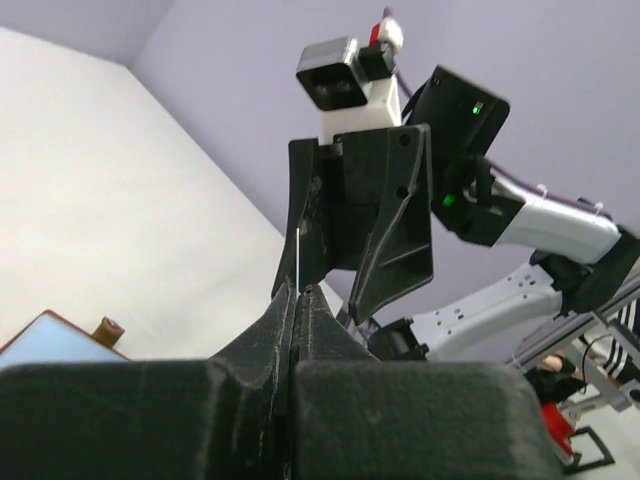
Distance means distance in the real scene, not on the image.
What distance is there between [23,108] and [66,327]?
353mm

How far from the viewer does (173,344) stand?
0.42 metres

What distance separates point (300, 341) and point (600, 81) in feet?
2.73

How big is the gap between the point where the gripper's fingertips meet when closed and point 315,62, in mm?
172

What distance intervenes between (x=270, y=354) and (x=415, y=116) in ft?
0.93

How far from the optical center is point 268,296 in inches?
24.87

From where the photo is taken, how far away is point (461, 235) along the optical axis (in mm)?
366

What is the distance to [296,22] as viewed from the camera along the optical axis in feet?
2.56

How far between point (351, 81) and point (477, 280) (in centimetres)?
65.7

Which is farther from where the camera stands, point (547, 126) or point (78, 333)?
point (547, 126)

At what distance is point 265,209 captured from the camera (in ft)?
2.86

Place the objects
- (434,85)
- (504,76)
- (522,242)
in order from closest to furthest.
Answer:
(434,85) < (522,242) < (504,76)

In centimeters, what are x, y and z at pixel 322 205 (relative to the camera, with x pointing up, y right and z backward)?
(2.8, 0.0, -28.2)

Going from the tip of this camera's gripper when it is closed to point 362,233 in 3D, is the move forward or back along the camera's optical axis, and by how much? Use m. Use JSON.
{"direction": "forward", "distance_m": 0.133}

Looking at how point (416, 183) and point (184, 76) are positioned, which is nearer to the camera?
point (416, 183)

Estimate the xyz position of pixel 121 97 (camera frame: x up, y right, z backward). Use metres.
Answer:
(0.278, -0.380, -0.733)

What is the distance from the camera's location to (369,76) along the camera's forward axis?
261mm

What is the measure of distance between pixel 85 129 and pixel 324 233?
48.5cm

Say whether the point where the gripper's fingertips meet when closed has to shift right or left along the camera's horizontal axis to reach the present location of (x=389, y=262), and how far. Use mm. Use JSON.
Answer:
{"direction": "right", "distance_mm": 46}

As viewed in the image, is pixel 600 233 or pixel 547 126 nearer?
pixel 600 233

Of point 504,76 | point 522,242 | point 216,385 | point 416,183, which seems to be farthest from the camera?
point 504,76

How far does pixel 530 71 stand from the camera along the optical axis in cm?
70.4

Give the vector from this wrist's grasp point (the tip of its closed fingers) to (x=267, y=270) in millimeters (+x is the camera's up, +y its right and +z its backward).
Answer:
(-26, -91, -541)

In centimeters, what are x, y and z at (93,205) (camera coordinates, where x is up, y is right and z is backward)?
(4.8, -28.0, -47.5)

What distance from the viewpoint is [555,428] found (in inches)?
49.97

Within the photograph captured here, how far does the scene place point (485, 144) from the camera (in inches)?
13.21

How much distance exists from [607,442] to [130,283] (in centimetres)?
266.1
